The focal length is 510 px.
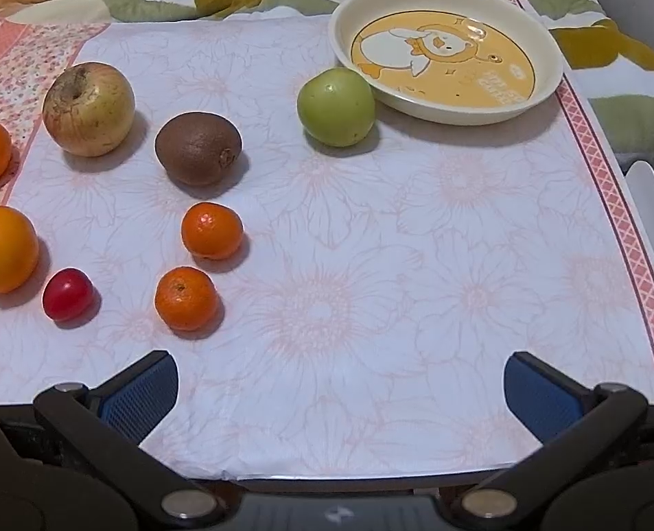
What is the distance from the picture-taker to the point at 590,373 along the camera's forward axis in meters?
0.269

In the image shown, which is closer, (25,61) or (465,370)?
(465,370)

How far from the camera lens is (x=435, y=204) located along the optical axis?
0.338 m

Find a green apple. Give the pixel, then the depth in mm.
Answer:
(335, 108), 333 mm

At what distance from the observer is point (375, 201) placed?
340 millimetres

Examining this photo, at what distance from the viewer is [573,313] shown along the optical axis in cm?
29.1

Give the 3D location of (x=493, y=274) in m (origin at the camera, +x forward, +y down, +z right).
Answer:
(0.309, 0.006, 0.104)

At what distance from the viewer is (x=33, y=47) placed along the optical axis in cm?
46.0

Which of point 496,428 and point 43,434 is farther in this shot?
point 496,428

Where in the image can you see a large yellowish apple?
(88, 109)

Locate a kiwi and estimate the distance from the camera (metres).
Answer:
(197, 149), 0.320 metres

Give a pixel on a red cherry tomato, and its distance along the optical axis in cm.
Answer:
(66, 295), 28.0 cm

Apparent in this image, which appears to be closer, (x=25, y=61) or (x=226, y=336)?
(x=226, y=336)

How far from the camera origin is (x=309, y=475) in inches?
9.65

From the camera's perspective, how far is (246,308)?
29.8 cm

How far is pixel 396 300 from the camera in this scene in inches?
11.84

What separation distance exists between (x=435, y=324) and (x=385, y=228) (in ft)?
0.238

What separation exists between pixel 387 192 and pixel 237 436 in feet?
0.612

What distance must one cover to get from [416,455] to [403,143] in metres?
0.223

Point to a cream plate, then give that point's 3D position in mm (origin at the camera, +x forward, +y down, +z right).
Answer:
(456, 114), at (342, -105, 91)

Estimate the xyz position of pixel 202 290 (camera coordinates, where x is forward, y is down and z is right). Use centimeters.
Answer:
(27.8, 1.4, -6.9)

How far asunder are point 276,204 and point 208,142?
6.1cm
